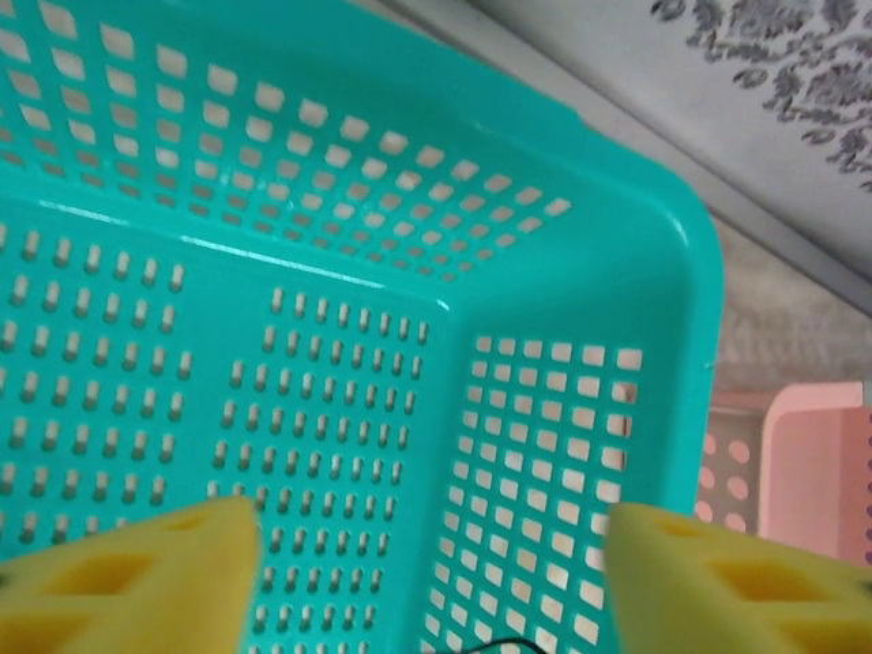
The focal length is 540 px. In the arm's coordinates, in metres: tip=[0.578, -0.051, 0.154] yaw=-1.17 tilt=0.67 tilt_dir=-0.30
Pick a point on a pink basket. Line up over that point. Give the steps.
Pink basket: at (785, 476)
Spot straight below the gripper: (282, 430)
Offset right in the image ≈ 0.309 m
Offset up in the image ≈ -0.046 m
Image right, in the arm's axes = (cos(yaw), sin(yaw)) = (cos(-1.17), sin(-1.17)) = (0.390, -0.921)
Image up, in the arm's axes = (-sin(yaw), cos(yaw)) = (0.921, 0.390)
Move = offset right × image right + offset up × image up = 0.309 × (0.390, -0.921) + (-0.046) × (0.921, 0.390) = (0.078, -0.303) m
Target = tip + move = (0.578, -0.051) + (0.078, -0.303) = (0.656, -0.354) m
Distance to move = √(0.078² + (-0.303)²) = 0.313 m
Lined up before moving (within 0.02 m)? 0.313 ≥ 0.02, so no
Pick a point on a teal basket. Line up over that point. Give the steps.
Teal basket: at (329, 275)
Spot straight below the gripper: (282, 430)
Offset right in the image ≈ 0.017 m
Offset up in the image ≈ 0.060 m
Image right, in the arm's axes = (cos(yaw), sin(yaw)) = (cos(-1.17), sin(-1.17)) = (0.390, -0.921)
Image up, in the arm's axes = (-sin(yaw), cos(yaw)) = (0.921, 0.390)
Move = offset right × image right + offset up × image up = 0.017 × (0.390, -0.921) + 0.060 × (0.921, 0.390) = (0.062, 0.008) m
Target = tip + move = (0.578, -0.051) + (0.062, 0.008) = (0.640, -0.043) m
Distance to move = √(0.062² + 0.008²) = 0.063 m
Lined up before moving (within 0.02 m)? 0.063 ≥ 0.02, so no
